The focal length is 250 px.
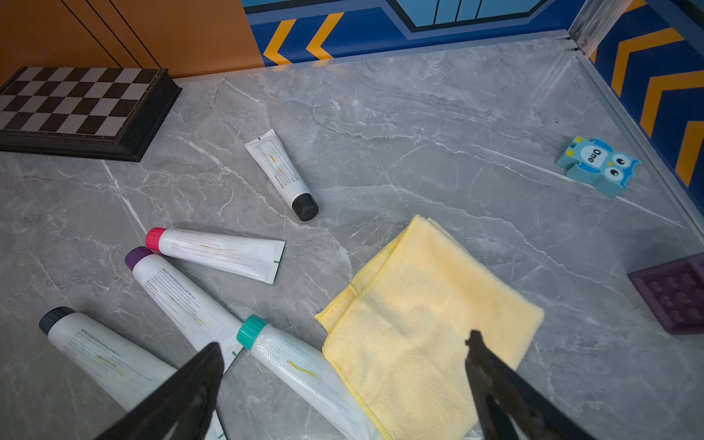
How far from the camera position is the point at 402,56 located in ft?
1.456

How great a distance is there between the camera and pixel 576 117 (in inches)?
13.77

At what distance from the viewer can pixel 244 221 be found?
12.91 inches

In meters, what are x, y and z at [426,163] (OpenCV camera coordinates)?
(0.113, -0.065, 0.341)

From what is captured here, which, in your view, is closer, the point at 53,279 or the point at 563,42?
the point at 53,279

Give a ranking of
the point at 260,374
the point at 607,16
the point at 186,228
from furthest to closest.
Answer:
the point at 607,16, the point at 186,228, the point at 260,374

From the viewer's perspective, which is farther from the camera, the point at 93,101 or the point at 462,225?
the point at 93,101

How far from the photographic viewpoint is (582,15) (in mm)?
443

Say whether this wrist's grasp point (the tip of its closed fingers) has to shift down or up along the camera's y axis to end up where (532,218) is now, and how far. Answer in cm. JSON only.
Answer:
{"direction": "up", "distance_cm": 4.6}

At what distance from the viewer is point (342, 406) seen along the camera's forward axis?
8.74 inches

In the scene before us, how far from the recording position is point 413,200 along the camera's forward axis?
318mm

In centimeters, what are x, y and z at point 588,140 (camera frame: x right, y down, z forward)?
(30.7, -8.6, 30.9)

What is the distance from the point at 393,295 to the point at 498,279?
0.329 ft

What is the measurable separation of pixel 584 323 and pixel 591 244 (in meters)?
0.085

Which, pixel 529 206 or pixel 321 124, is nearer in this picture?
pixel 529 206

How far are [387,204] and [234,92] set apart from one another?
0.342 metres

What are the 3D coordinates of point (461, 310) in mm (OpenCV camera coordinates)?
(117, 88, 245)

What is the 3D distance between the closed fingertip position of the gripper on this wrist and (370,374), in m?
0.160

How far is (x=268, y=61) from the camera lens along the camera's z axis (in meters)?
0.491

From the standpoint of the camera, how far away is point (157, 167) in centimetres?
38.3

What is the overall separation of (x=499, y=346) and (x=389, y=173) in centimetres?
21.6

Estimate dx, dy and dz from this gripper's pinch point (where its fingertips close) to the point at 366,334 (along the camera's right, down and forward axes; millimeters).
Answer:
(20, 57, 142)

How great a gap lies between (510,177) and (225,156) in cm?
40.4

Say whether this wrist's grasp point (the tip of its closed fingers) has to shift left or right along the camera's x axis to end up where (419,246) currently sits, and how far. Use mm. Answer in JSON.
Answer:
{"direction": "right", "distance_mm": 82}

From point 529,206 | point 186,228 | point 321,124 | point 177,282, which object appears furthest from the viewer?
point 321,124

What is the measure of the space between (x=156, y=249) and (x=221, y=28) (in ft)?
1.230

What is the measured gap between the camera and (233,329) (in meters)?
0.264
